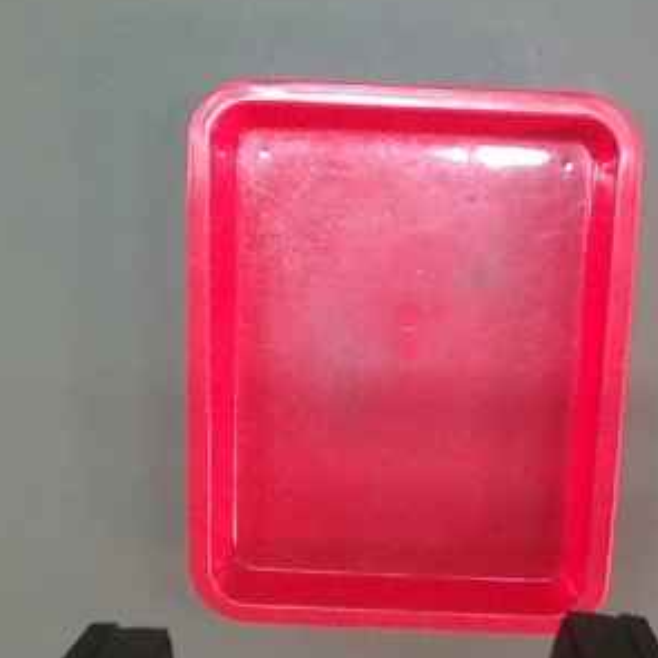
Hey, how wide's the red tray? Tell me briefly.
Something like 26.3 cm.
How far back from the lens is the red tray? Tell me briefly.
Close to 53.7 cm.
